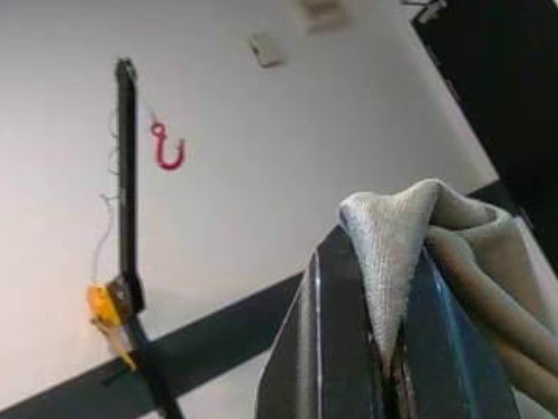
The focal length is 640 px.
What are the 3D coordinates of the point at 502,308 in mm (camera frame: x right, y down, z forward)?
(36, 16, 102)

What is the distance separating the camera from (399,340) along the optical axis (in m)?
0.077

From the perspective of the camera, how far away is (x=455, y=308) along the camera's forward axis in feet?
0.268

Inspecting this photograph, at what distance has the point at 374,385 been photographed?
0.235 ft

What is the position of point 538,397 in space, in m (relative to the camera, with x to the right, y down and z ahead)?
(0.039, 0.028, 0.096)

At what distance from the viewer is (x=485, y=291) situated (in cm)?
10.3

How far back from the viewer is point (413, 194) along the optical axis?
0.100 m

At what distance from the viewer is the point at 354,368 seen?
0.073 meters

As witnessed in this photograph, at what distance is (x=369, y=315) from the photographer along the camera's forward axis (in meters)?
0.081

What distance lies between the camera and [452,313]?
80 millimetres

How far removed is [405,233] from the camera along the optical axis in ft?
0.297
